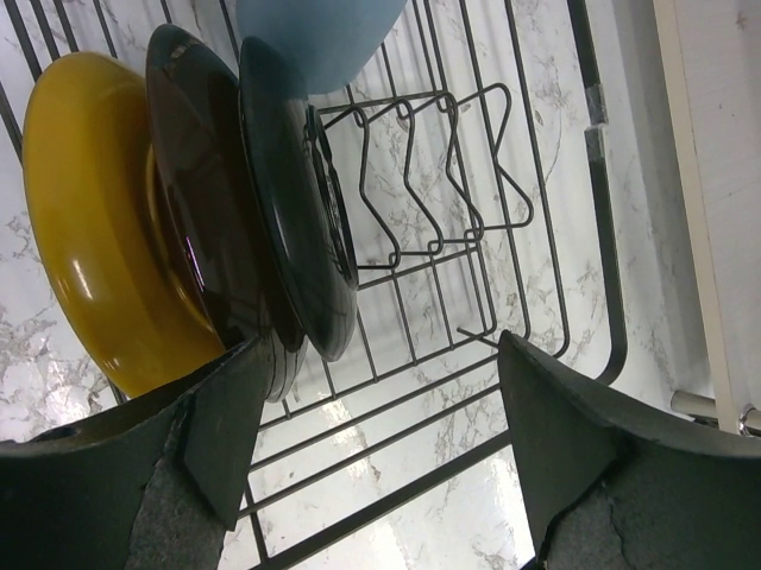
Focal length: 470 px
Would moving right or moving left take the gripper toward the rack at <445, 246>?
Right.
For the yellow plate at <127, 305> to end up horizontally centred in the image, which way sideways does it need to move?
Right.
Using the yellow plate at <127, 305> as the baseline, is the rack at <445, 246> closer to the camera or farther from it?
Farther.
